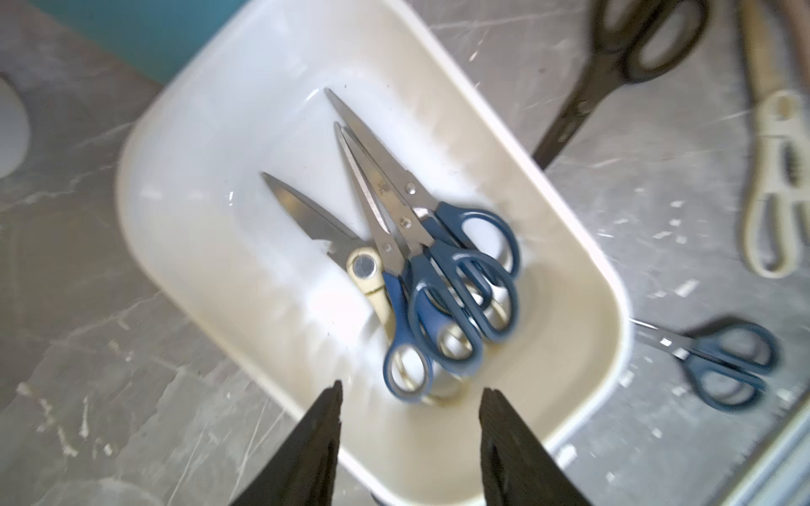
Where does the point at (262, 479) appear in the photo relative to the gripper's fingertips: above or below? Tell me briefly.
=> The point at (262, 479) appears below the gripper's fingertips in the photo.
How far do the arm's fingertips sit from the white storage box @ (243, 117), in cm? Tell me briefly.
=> About 16.5 cm straight-line.
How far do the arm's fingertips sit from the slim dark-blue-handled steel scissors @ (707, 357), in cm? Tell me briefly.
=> About 26.3 cm straight-line.
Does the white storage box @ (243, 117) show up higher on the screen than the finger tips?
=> Yes.
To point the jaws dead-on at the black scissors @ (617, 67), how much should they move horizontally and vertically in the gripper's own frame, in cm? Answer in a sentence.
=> Move 14.0 cm right and 10.2 cm up.
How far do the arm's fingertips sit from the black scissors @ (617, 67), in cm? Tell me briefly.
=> About 23.3 cm straight-line.
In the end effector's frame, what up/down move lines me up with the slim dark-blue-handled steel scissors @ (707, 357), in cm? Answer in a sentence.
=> Move the gripper 8.2 cm down.
